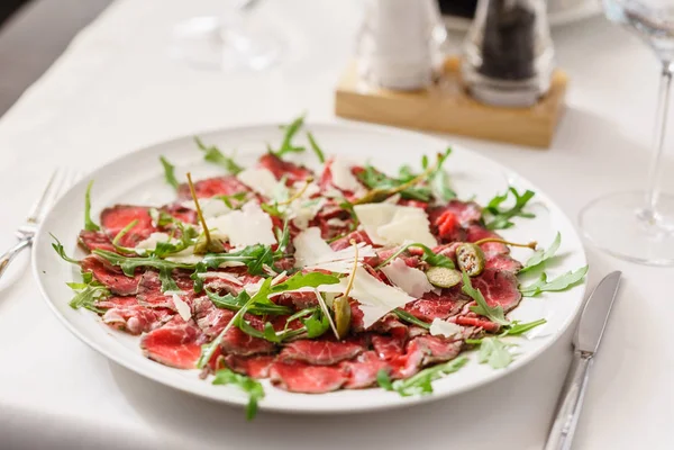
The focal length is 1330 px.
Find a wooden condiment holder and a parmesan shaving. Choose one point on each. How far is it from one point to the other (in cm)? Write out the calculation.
Wooden condiment holder: at (452, 108), depth ≈ 88.8 cm
Parmesan shaving: at (371, 296), depth ≈ 64.1 cm
Offset in the image plane ≈ 12.7 cm
Depth offset = 88.8 - 64.1 = 24.7 cm
Total distance = sqrt(offset in the image plane^2 + depth offset^2) = sqrt(12.7^2 + 24.7^2) = 27.8 cm
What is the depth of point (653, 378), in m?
0.654
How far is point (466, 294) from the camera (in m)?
0.668
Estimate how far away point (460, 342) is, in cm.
62.5
